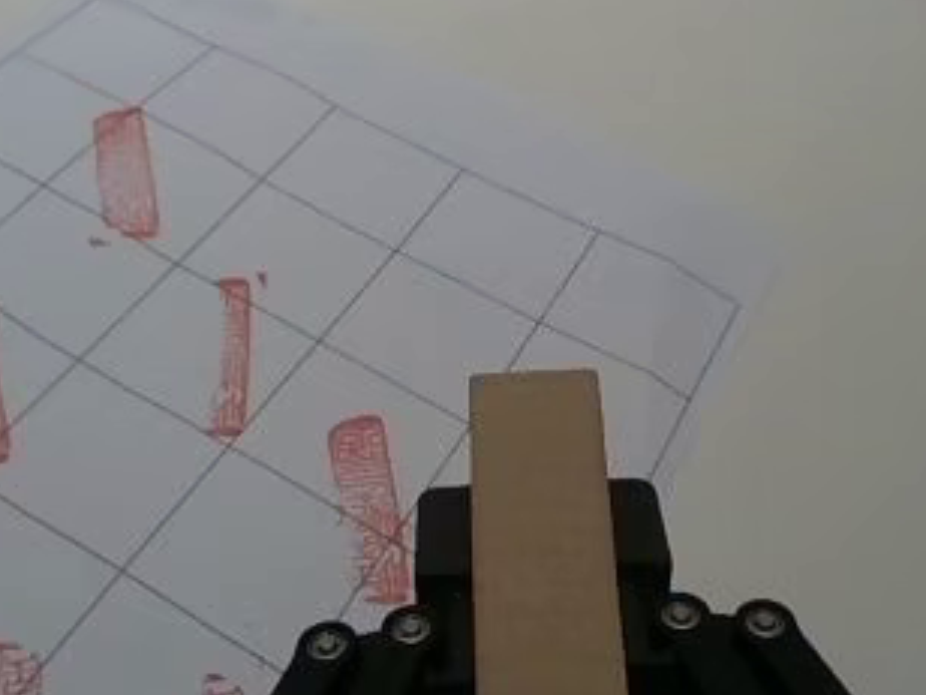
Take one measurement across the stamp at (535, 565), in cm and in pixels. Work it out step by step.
True size ≈ 1.8 cm
Opposite edges: (474, 568), (615, 563)
Size in the image = √((615 - 474)² + (568 - 563)²) = 141 px
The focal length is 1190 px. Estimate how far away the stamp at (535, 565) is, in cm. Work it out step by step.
Depth = focal length · true size / size in the image = 1190 · 1.8 / 141 = 15.2 cm
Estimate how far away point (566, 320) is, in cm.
29.2
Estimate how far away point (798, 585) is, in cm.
25.7
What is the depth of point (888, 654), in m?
0.250
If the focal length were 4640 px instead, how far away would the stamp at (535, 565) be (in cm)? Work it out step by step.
Depth = focal length · true size / size in the image = 4640 · 1.8 / 141 = 59.2 cm
